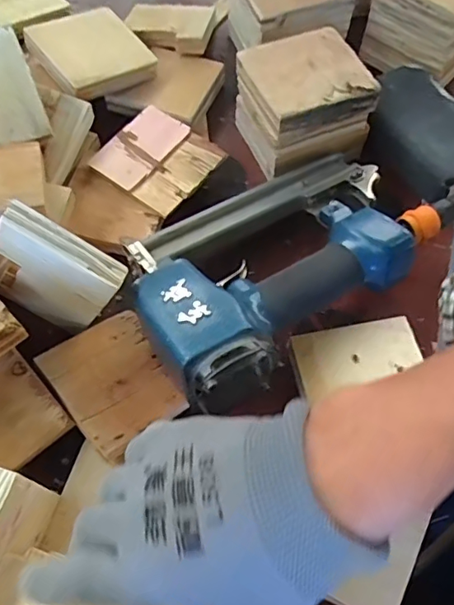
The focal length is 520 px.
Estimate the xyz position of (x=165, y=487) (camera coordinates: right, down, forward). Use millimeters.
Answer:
(-26, 79, 214)

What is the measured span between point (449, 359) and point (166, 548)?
0.151 metres

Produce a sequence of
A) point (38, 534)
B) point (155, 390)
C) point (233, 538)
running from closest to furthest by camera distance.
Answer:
1. point (233, 538)
2. point (38, 534)
3. point (155, 390)

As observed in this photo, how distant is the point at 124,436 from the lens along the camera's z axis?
1.112 feet

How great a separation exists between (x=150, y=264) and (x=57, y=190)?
0.365ft

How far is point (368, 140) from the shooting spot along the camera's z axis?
1.588 ft

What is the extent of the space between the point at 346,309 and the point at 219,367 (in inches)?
6.09

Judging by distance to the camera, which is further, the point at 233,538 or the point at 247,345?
the point at 247,345

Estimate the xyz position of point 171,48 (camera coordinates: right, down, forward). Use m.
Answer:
(-0.054, -0.244, 0.532)

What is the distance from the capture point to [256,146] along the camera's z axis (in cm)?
48.8

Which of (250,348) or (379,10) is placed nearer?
(250,348)

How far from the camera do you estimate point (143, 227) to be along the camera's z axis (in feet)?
1.454

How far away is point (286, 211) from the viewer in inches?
17.27

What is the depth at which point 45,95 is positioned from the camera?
0.459 meters

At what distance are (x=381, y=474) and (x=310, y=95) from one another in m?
0.332

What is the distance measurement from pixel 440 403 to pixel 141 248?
10.01 inches

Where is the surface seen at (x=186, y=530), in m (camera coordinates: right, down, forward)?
(-0.016, 0.091, 0.199)

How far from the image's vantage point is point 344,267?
374 mm

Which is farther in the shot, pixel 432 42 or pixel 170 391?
pixel 432 42

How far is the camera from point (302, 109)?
1.396 feet

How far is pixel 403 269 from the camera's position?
0.392 metres

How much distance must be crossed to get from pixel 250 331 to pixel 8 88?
0.282 meters

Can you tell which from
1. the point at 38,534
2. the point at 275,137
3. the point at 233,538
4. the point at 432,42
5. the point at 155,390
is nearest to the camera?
the point at 233,538
